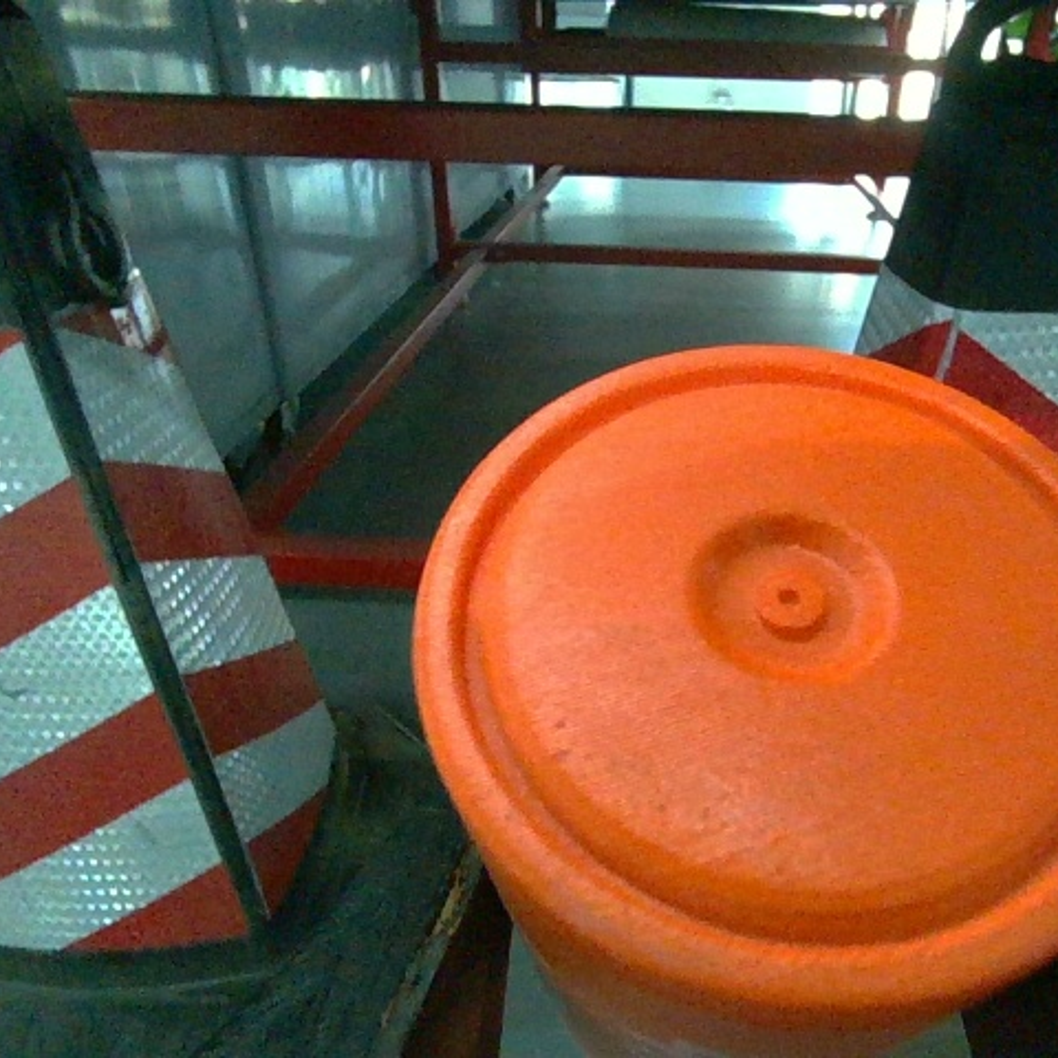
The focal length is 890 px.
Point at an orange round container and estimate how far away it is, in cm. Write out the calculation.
Pixel: (796, 662)
Opposite edges: (631, 369), (967, 1002)
Span in pixels = √((967 − 631)² + (1002 − 369)²) = 717 px
Physical span ≈ 4.9 cm
Depth = focal length × physical span / span in pixels = 890 × 4.9 / 717 = 6.1 cm
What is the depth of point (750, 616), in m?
0.062
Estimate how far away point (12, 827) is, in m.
0.527
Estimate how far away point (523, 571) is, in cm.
6.3
